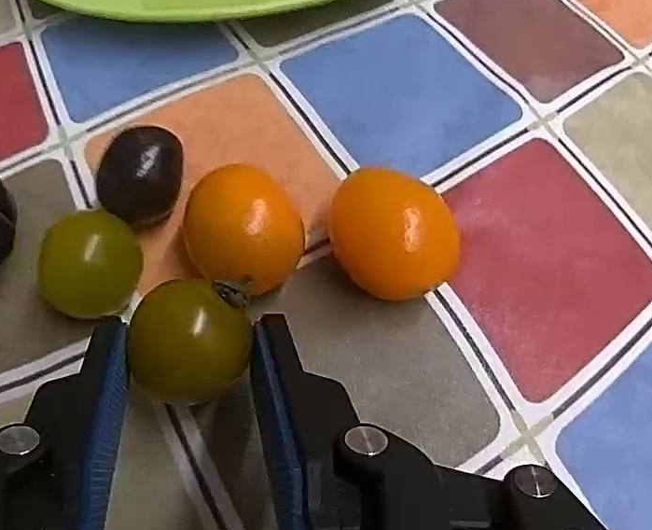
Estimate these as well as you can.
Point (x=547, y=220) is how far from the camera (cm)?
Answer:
17.5 cm from the camera.
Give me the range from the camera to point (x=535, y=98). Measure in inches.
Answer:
Close to 7.9 in.
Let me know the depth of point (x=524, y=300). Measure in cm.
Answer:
Around 16.0 cm.
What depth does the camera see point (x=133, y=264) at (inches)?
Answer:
Approximately 5.6 in.
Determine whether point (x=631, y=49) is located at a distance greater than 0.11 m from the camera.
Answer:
Yes
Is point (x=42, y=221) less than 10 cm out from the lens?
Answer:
No
